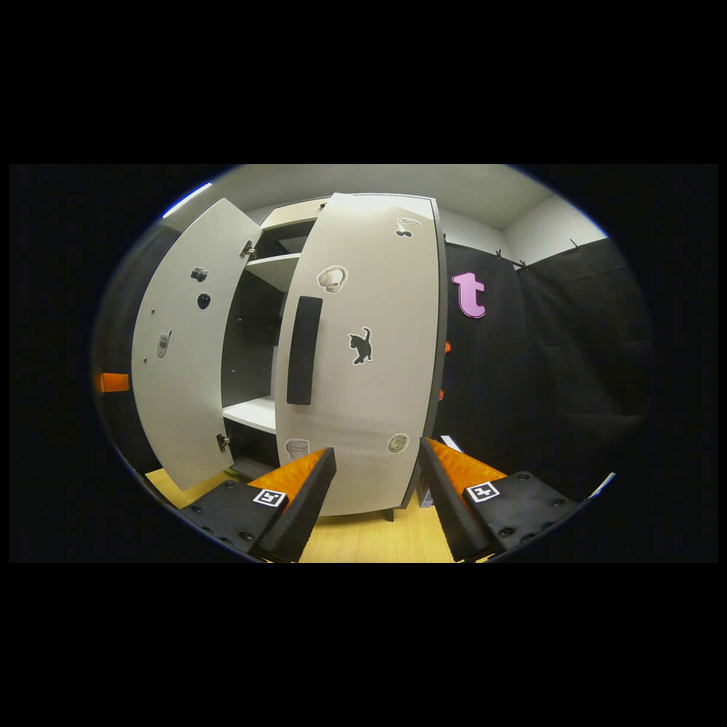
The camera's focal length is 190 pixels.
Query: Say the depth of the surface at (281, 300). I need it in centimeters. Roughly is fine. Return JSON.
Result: {"value_cm": 67}
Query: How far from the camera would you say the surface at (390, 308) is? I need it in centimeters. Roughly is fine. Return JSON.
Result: {"value_cm": 33}
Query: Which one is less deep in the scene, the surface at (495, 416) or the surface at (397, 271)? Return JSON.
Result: {"value": "surface at (397, 271)"}
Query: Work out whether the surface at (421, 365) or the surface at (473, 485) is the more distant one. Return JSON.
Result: {"value": "surface at (421, 365)"}
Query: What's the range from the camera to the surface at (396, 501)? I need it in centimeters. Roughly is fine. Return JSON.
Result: {"value_cm": 34}
